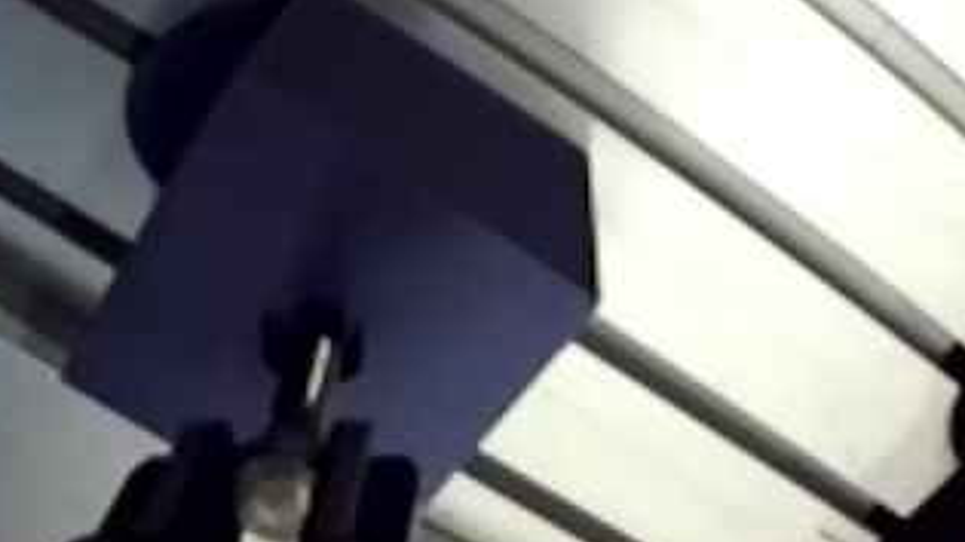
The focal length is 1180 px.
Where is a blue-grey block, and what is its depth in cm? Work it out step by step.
Pixel: (378, 191)
Edges: (173, 173), (535, 374)
Apparent size = √((535 - 173)² + (374 - 173)²) = 414 px
True size ≈ 7.3 cm
Depth = focal length × true size / apparent size = 1180 × 7.3 / 414 = 20.8 cm
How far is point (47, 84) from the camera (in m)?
0.259
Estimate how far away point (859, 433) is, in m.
0.299
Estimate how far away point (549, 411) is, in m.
0.299
